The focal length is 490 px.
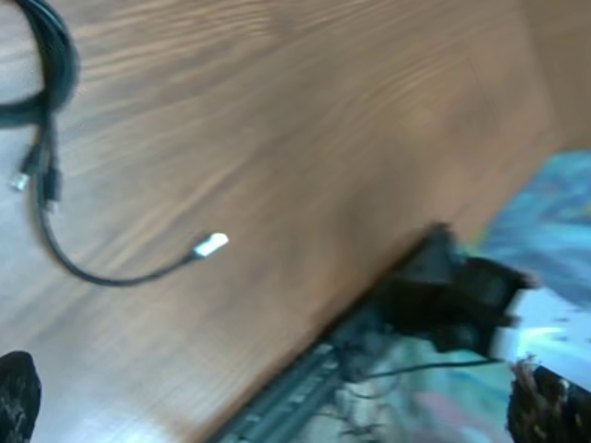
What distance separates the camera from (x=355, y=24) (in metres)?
0.58

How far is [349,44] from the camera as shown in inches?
22.76

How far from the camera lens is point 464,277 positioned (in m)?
0.47

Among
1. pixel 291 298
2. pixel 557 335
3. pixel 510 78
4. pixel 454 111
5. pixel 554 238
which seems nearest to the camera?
pixel 557 335

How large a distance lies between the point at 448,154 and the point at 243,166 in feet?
1.12

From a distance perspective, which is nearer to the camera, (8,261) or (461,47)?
(8,261)

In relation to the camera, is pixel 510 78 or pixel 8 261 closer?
pixel 8 261

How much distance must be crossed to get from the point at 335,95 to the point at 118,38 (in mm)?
251

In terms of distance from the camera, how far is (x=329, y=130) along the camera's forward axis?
0.55 metres

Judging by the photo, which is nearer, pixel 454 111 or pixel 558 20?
pixel 454 111

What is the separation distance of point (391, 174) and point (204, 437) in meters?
0.37

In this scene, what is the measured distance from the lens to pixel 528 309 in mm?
434

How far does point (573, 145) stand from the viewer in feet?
2.93

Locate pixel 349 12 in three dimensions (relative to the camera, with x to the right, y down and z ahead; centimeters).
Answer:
(6.4, -25.1, 58.0)

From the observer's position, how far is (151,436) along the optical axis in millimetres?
414

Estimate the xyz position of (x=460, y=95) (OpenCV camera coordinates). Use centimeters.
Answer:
(24.0, -18.5, 71.4)

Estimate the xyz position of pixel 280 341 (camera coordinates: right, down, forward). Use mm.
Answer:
(-16, 123, 501)

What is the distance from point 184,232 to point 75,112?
0.447 feet

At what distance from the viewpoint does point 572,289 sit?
3.491ft

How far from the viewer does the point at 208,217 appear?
0.46m

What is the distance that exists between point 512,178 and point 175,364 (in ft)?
2.02

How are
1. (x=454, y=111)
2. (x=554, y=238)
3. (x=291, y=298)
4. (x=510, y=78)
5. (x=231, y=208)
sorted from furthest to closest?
1. (x=554, y=238)
2. (x=510, y=78)
3. (x=454, y=111)
4. (x=291, y=298)
5. (x=231, y=208)

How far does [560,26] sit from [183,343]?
78.6 cm
